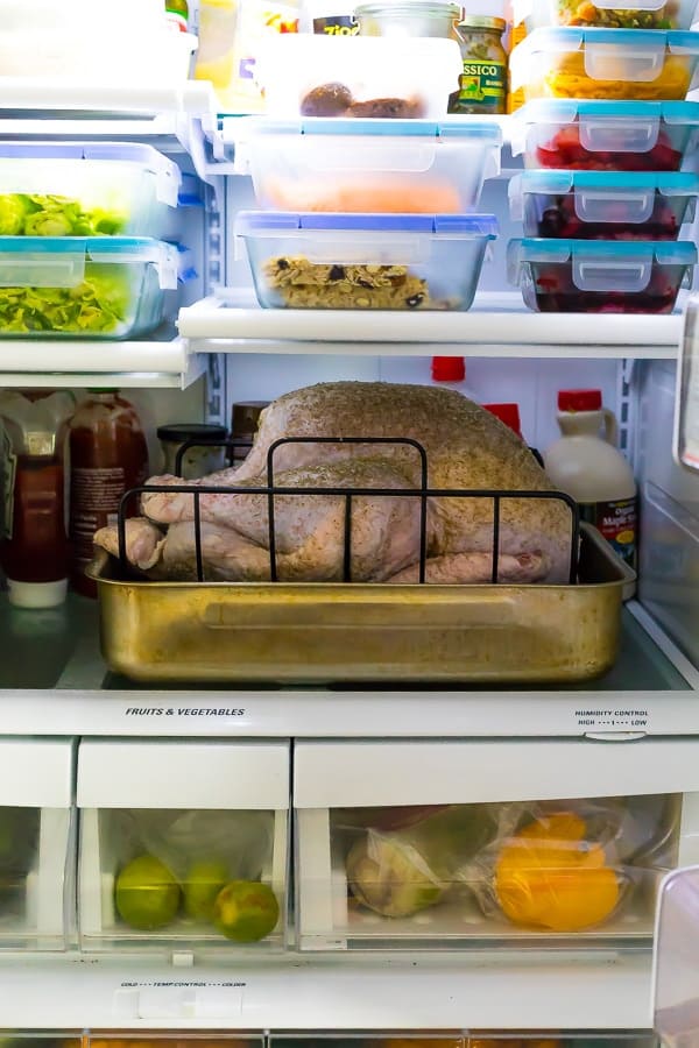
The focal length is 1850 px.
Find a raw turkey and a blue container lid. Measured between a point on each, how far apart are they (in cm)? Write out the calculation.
Raw turkey: at (375, 518), depth: about 144.6 cm
Blue container lid: at (380, 128), depth: about 142.1 cm
Offset in the image plane: about 30.0 cm
Depth offset = 144.6 - 142.1 = 2.5 cm
Straight-line distance = sqrt(offset in the image plane^2 + depth offset^2) = sqrt(30.0^2 + 2.5^2) = 30.1 cm
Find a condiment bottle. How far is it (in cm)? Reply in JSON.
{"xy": [100, 473], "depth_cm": 174.4}
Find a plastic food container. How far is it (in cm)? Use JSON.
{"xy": [371, 164], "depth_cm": 144.1}
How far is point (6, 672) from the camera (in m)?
1.532
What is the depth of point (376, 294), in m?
1.448
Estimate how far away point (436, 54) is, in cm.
143.5
